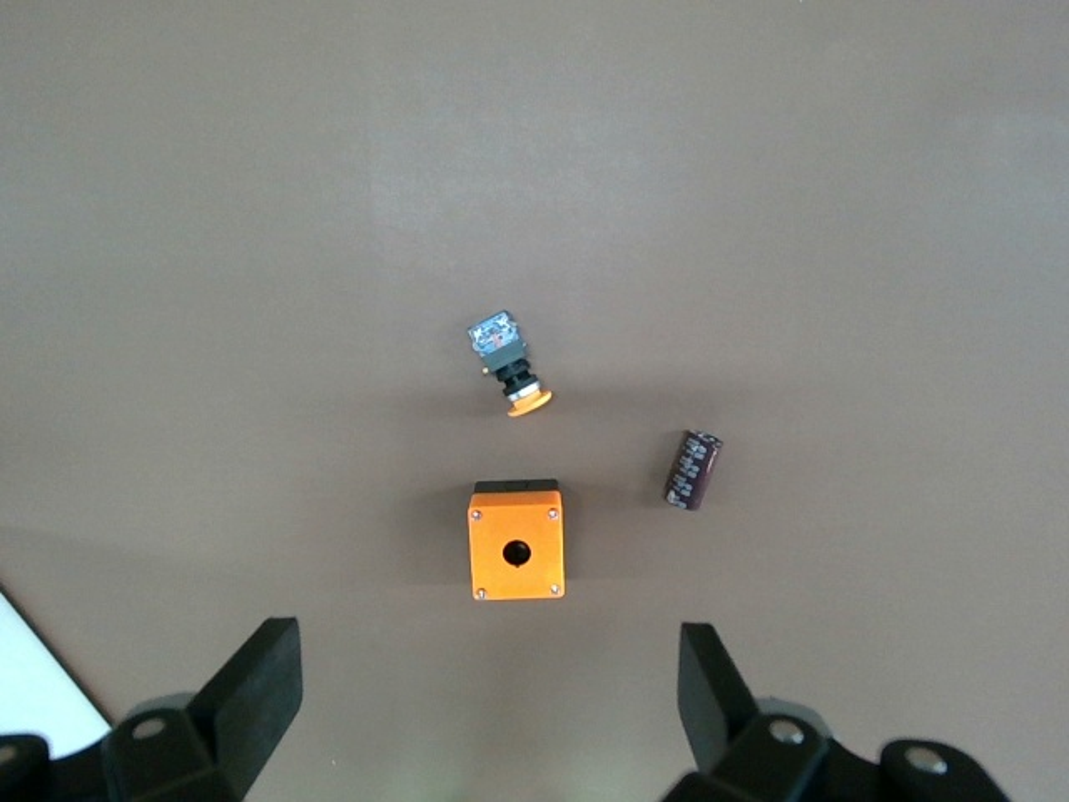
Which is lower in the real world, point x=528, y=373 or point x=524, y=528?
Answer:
point x=528, y=373
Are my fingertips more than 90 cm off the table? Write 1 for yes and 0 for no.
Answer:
0
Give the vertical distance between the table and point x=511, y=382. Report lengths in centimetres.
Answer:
2.1
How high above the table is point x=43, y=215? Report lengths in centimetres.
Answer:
0.0
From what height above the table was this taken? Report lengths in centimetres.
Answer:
52.7
